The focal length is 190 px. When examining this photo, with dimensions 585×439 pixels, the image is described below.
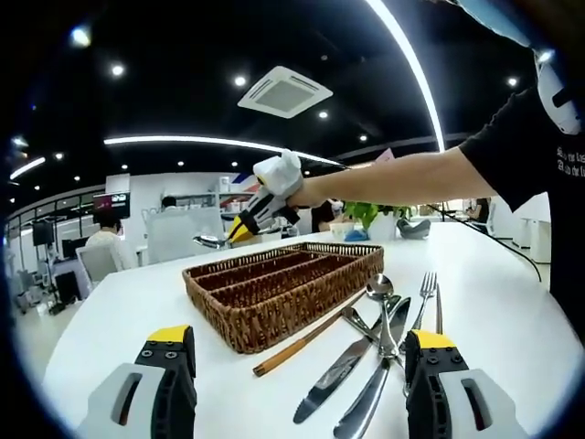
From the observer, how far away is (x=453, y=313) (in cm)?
17.3

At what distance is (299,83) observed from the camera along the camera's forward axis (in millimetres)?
1631

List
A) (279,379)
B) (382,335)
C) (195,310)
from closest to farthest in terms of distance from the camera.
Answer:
(279,379) → (382,335) → (195,310)

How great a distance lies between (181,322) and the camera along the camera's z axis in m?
0.21

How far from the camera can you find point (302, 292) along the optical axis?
208 mm

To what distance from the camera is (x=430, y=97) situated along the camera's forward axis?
66.20 inches

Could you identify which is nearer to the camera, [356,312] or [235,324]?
[235,324]

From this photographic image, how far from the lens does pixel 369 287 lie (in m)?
0.28

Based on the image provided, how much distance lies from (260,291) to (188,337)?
185 millimetres

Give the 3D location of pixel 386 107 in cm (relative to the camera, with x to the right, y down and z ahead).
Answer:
(135.4, -207.3, 240.0)

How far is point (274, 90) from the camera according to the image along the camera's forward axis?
5.586 feet

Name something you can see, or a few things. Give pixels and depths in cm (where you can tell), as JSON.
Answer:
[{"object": "potted plant", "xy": [377, 218], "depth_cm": 78.7}, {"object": "brown wicker tray", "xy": [239, 322], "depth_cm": 15.9}, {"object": "fork", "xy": [425, 291], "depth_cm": 25.2}, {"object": "white table", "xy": [512, 302]}]

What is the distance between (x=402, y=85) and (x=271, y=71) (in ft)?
5.83

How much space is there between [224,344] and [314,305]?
0.12 m

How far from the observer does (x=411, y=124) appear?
281.5 cm

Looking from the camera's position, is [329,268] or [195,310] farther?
[329,268]

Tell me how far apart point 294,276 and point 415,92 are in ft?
10.31

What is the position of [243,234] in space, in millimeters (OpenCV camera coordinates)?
(-114, -2, 365)
